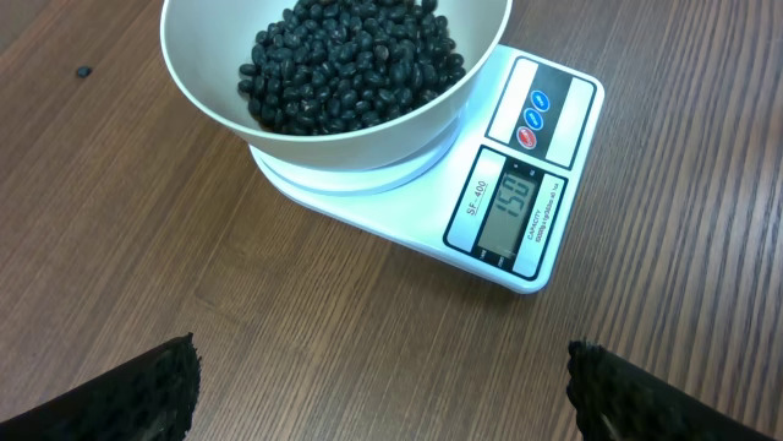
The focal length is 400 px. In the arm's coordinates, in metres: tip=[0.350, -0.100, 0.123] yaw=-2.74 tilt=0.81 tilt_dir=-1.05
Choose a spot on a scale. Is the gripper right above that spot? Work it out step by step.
Scale: at (469, 202)
Going straight down, the gripper lands at: (420, 364)
Error right in the image ≈ 0.030 m
Error up in the image ≈ 0.088 m
Image right, in the arm's axes = (cos(yaw), sin(yaw)) = (cos(-2.74), sin(-2.74)) = (-0.920, -0.391)
Image up, in the arm's axes = (-sin(yaw), cos(yaw)) = (0.391, -0.920)
Move = error right × image right + error up × image up = 0.030 × (-0.920, -0.391) + 0.088 × (0.391, -0.920) = (0.007, -0.093) m
Goal = tip + move = (0.350, -0.100) + (0.007, -0.093) = (0.357, -0.193) m
Length of the move = √(0.007² + (-0.093)²) = 0.093 m
Lined up (within 0.02 m)? 0.093 ≥ 0.02, so no
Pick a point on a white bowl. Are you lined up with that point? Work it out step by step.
White bowl: at (211, 28)
Going straight down, the gripper lands at: (420, 364)
Error right in the image ≈ -0.107 m
Error up in the image ≈ 0.172 m
Image right, in the arm's axes = (cos(yaw), sin(yaw)) = (cos(-2.74), sin(-2.74)) = (-0.920, -0.391)
Image up, in the arm's axes = (-sin(yaw), cos(yaw)) = (0.391, -0.920)
Move = error right × image right + error up × image up = -0.107 × (-0.920, -0.391) + 0.172 × (0.391, -0.920) = (0.166, -0.116) m
Goal = tip + move = (0.350, -0.100) + (0.166, -0.116) = (0.516, -0.216) m
Length of the move = √(0.166² + (-0.116)²) = 0.203 m
Lined up (within 0.02 m)? 0.203 ≥ 0.02, so no
